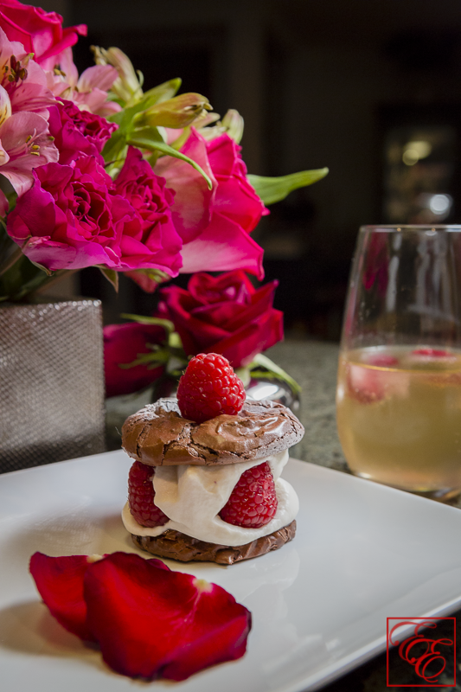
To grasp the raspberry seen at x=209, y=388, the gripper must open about 2.3 cm.
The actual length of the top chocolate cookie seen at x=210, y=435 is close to 6.2 cm.
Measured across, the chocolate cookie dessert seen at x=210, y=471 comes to 7.1 cm.
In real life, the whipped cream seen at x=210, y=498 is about 5.9 cm long.
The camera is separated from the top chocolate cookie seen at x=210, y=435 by 31.3 cm.
